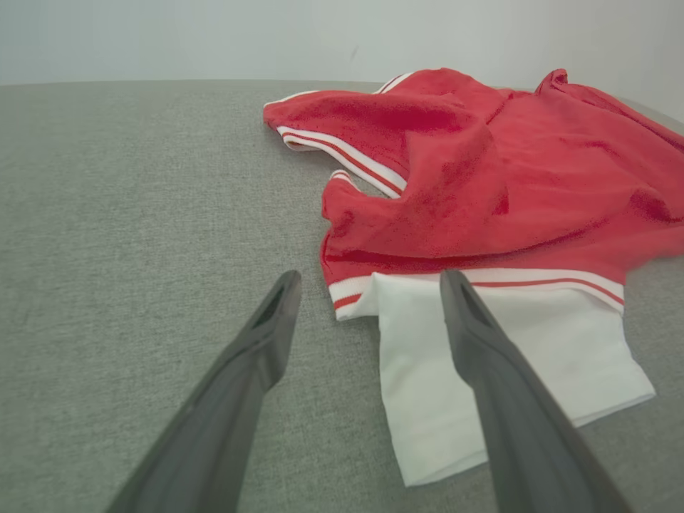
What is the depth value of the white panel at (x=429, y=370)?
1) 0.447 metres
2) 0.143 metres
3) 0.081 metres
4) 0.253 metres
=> 2)
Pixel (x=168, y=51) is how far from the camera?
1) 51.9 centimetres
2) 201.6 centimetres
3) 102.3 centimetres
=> 1)
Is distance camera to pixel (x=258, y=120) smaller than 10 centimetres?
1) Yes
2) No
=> 2)
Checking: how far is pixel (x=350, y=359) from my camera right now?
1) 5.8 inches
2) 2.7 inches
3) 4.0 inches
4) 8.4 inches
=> 1)
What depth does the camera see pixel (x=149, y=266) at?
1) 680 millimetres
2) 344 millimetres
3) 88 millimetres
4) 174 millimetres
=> 4)
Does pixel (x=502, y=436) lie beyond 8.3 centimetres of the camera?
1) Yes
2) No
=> 2)
